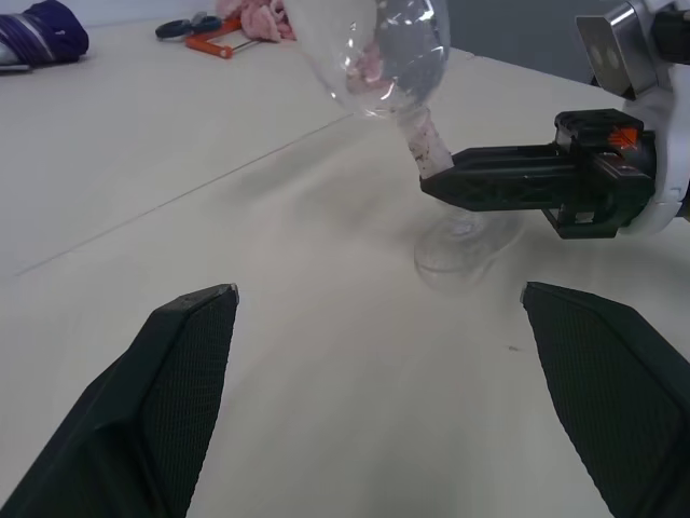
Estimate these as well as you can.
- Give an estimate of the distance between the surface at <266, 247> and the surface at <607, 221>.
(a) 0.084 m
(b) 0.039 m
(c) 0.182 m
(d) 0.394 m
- (c) 0.182 m
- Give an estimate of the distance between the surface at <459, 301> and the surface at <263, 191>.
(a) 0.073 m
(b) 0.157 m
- (b) 0.157 m
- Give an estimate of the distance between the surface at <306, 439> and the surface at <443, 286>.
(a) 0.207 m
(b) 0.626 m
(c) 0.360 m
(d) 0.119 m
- (d) 0.119 m
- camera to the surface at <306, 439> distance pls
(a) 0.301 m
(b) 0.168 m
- (b) 0.168 m
